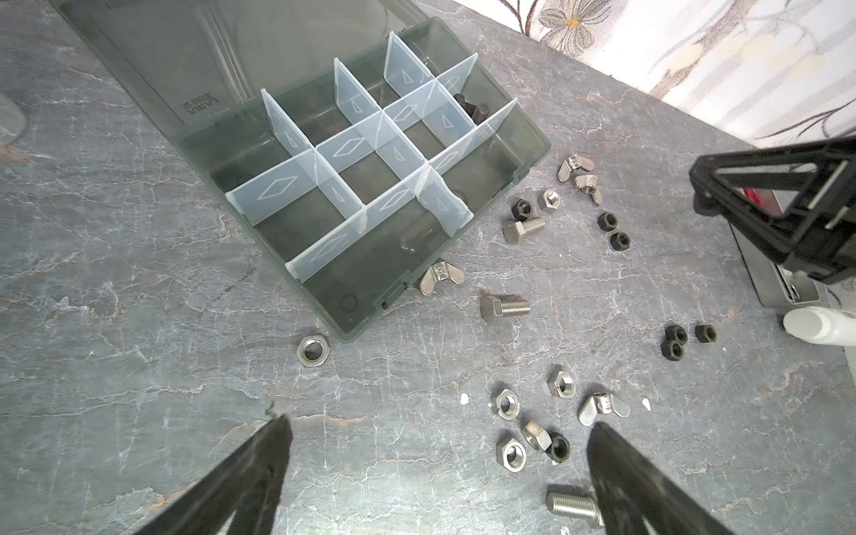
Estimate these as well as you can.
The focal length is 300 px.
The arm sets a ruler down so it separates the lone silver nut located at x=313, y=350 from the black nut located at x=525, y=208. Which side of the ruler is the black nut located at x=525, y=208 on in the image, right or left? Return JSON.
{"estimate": "right"}
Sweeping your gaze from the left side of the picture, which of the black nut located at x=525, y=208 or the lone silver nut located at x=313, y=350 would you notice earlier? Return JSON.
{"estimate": "the lone silver nut"}
